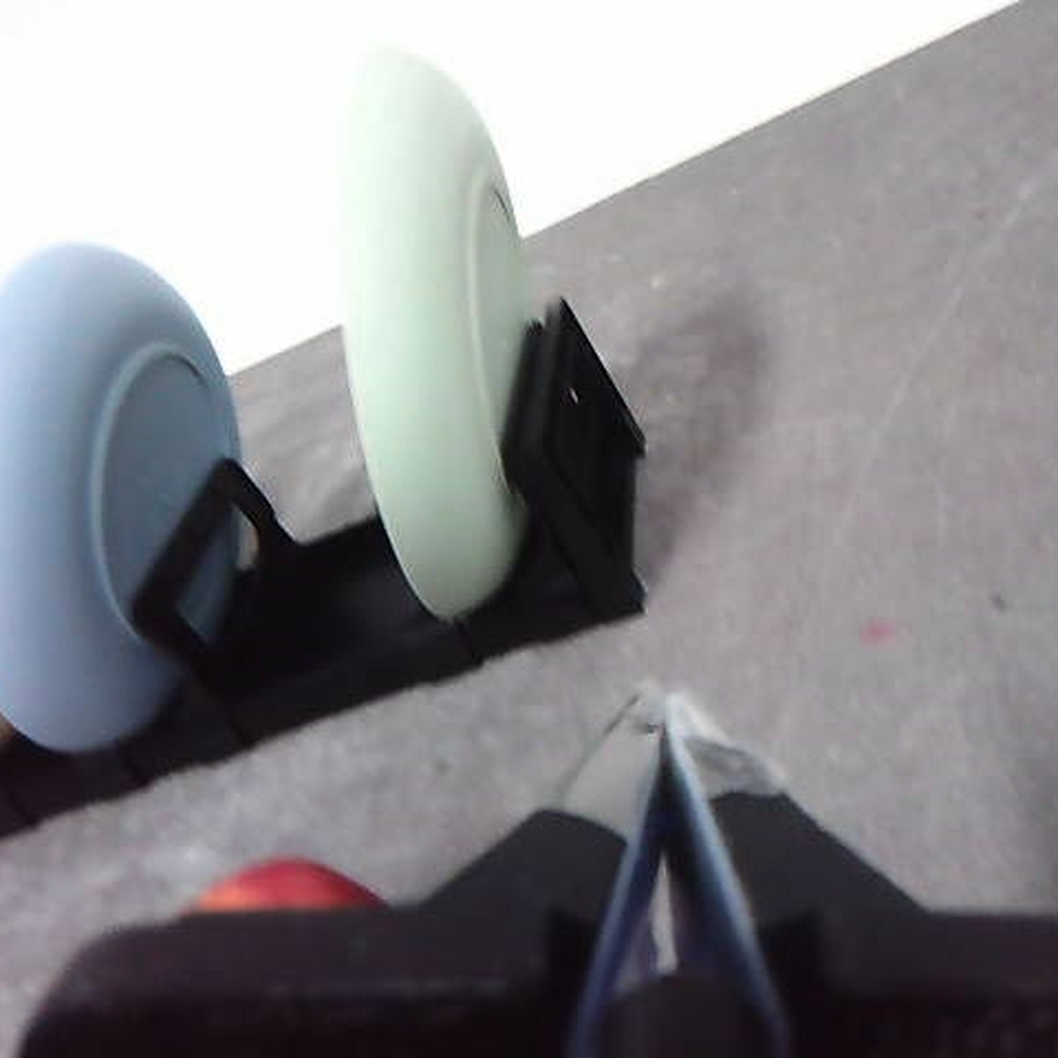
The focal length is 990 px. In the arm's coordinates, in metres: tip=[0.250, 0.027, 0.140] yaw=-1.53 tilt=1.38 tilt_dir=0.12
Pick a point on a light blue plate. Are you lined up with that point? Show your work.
Light blue plate: pixel (89, 492)
Spot straight below the gripper: below the picture
Gap right in the picture ≈ -0.216 m
Gap up in the picture ≈ 0.198 m
Picture right, in the arm's axes = (cos(yaw), sin(yaw)) = (cos(-1.53), sin(-1.53)) = (0.041, -0.999)
Picture up, in the arm's axes = (-sin(yaw), cos(yaw)) = (0.999, 0.041)
Move = gap right * picture right + gap up * picture up = -0.216 * (0.041, -0.999) + 0.198 * (0.999, 0.041) = (0.189, 0.224) m
Goal = tip + move = (0.250, 0.027) + (0.189, 0.224) = (0.439, 0.251) m
Length of the move = sqrt(0.189^2 + 0.224^2) = 0.293 m
Lined up (within 0.02 m)? 0.293 >= 0.02, so no
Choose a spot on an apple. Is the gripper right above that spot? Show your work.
Apple: pixel (285, 889)
Spot straight below the gripper: below the picture
Gap right in the picture ≈ -0.131 m
Gap up in the picture ≈ 0.058 m
Picture right, in the arm's axes = (cos(yaw), sin(yaw)) = (cos(-1.53), sin(-1.53)) = (0.041, -0.999)
Picture up, in the arm's axes = (-sin(yaw), cos(yaw)) = (0.999, 0.041)
Move = gap right * picture right + gap up * picture up = -0.131 * (0.041, -0.999) + 0.058 * (0.999, 0.041) = (0.053, 0.133) m
Goal = tip + move = (0.250, 0.027) + (0.053, 0.133) = (0.303, 0.160) m
Length of the move = sqrt(0.053^2 + 0.133^2) = 0.143 m
Lined up (within 0.02 m)? 0.143 >= 0.02, so no
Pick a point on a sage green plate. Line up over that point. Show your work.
Sage green plate: pixel (439, 331)
Spot straight below the gripper: below the picture
Gap right in the picture ≈ -0.067 m
Gap up in the picture ≈ 0.176 m
Picture right, in the arm's axes = (cos(yaw), sin(yaw)) = (cos(-1.53), sin(-1.53)) = (0.041, -0.999)
Picture up, in the arm's axes = (-sin(yaw), cos(yaw)) = (0.999, 0.041)
Move = gap right * picture right + gap up * picture up = -0.067 * (0.041, -0.999) + 0.176 * (0.999, 0.041) = (0.173, 0.074) m
Goal = tip + move = (0.250, 0.027) + (0.173, 0.074) = (0.423, 0.101) m
Length of the move = sqrt(0.173^2 + 0.074^2) = 0.188 m
Lined up to begin with (within 0.02 m)? 0.188 >= 0.02, so no
